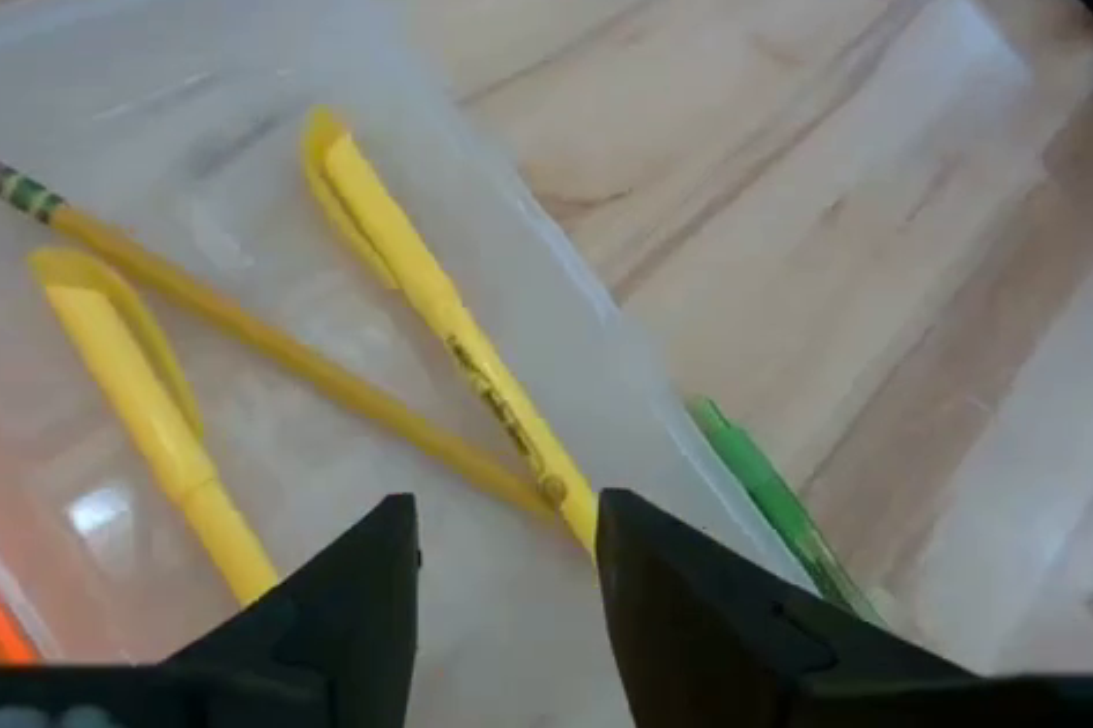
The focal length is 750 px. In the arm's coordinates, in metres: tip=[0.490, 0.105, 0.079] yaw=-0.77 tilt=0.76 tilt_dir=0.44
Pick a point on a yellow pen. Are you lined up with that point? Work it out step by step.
Yellow pen: pixel (107, 320)
Where the gripper would land, going straight down: (392, 583)
Offset right in the picture ≈ -0.068 m
Offset up in the picture ≈ 0.053 m
Picture right, in the arm's axes = (cos(yaw), sin(yaw)) = (cos(-0.77), sin(-0.77)) = (0.718, -0.696)
Picture up, in the arm's axes = (-sin(yaw), cos(yaw)) = (0.696, 0.718)
Move = offset right × picture right + offset up × picture up = -0.068 × (0.718, -0.696) + 0.053 × (0.696, 0.718) = (-0.012, 0.085) m
Target = tip + move = (0.490, 0.105) + (-0.012, 0.085) = (0.478, 0.190) m
Length of the move = √((-0.012)² + 0.085²) = 0.086 m
Lined up (within 0.02 m)? 0.086 ≥ 0.02, so no
